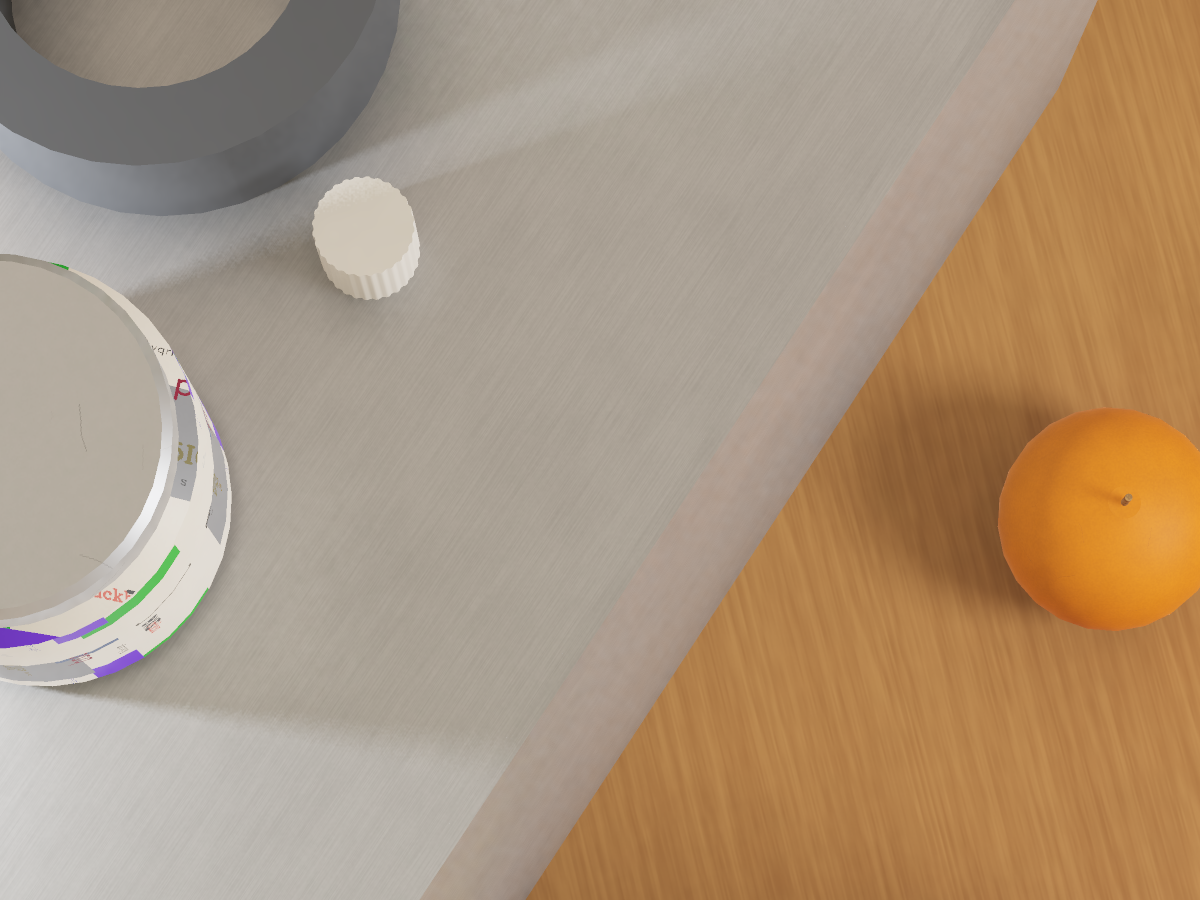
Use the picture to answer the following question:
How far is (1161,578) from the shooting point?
122.8 cm

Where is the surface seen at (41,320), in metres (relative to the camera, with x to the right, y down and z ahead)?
(-0.117, -0.027, 0.775)

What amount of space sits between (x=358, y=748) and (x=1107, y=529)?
43.2 cm

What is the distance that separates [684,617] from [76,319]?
402 mm

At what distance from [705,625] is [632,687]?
17.5 cm

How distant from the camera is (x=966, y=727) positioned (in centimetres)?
128.0

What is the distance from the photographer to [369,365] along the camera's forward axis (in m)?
0.872

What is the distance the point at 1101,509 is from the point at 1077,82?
18.0cm

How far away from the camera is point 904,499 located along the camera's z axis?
4.245 ft

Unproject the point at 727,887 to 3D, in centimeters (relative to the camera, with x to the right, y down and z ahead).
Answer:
(4.4, 15.1, 127.0)

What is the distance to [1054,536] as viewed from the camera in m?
1.228

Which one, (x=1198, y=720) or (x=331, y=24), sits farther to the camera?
(x=1198, y=720)

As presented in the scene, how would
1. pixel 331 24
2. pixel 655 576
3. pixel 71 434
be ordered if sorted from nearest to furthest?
pixel 71 434, pixel 331 24, pixel 655 576

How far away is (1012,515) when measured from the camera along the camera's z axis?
1.242 metres

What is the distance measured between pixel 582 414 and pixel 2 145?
150 millimetres

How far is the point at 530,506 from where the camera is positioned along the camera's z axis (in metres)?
0.866

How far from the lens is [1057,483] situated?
4.034ft

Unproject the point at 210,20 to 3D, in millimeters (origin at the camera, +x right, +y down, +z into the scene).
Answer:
(-94, -103, 887)

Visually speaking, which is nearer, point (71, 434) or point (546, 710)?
point (71, 434)

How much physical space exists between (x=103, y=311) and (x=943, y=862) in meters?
0.571

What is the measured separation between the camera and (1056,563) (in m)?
1.230

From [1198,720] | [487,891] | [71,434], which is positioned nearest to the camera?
[71,434]

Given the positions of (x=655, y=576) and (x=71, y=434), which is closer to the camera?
(x=71, y=434)
